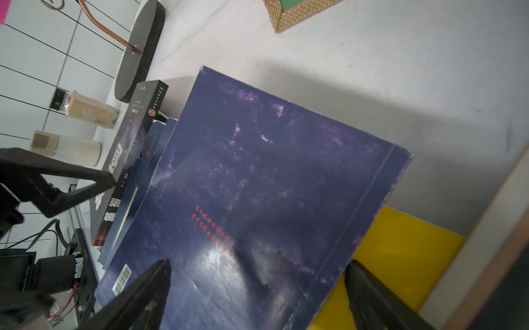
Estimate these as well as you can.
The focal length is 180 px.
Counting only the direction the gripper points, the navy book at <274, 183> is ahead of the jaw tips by 0.027 m.
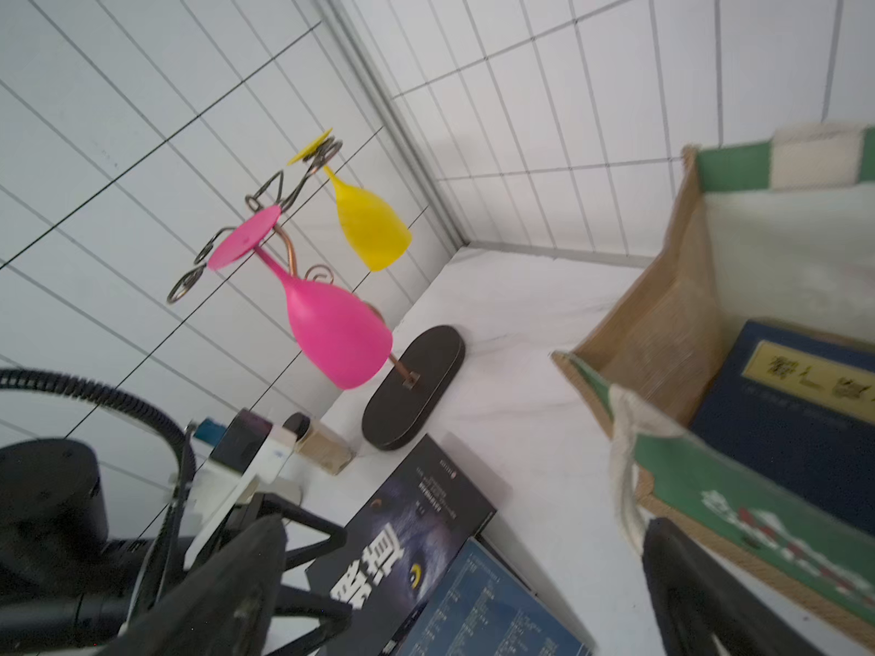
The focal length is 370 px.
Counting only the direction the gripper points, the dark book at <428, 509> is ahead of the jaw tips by 0.223 m.
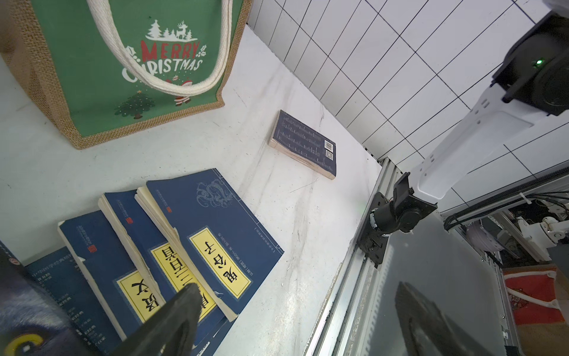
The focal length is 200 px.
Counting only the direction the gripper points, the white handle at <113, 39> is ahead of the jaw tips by 0.147 m.
